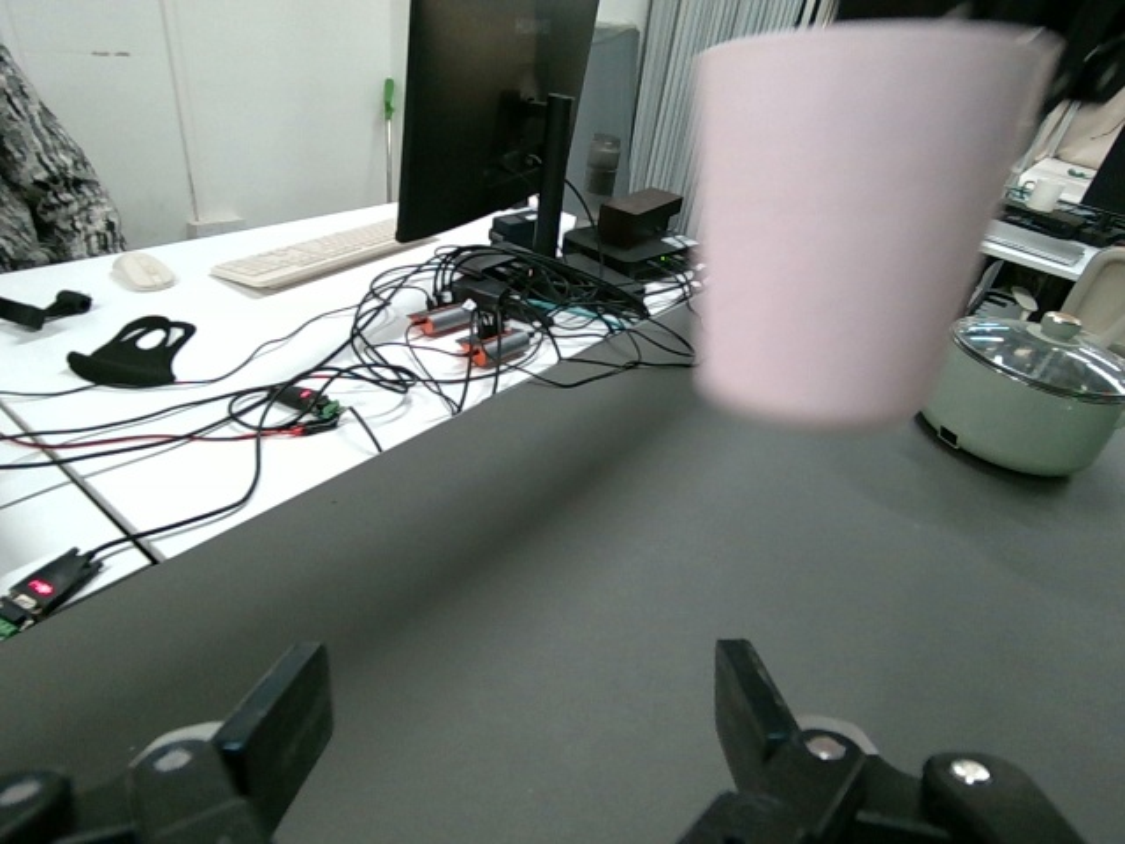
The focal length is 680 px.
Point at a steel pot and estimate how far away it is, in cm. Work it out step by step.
Location: (1029, 396)
Edges: (1004, 467), (1061, 313)
Size in pixels = sqrt((1061 - 1004)**2 + (467 - 313)**2) = 164 px
Actual size ~ 21.5 cm
Depth = focal length * actual size / size in pixels = 680 * 21.5 / 164 = 89.1 cm
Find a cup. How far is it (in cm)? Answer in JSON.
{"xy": [862, 145], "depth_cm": 15.2}
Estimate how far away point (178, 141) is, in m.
2.027
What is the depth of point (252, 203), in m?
2.287
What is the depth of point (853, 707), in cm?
57.2
